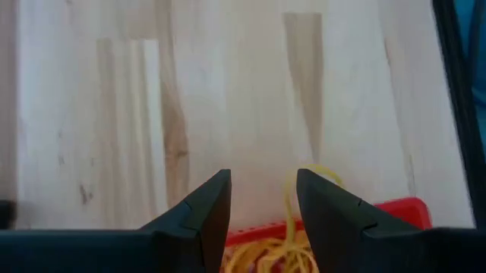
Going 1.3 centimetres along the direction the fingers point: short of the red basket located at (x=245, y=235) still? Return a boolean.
True
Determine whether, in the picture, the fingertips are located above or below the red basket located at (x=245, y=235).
Above
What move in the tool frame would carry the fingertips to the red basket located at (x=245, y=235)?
1.0 centimetres to the left, 5.7 centimetres down, 3.0 centimetres forward
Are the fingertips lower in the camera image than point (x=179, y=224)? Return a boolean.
False
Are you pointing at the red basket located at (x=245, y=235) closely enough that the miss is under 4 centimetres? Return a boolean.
False
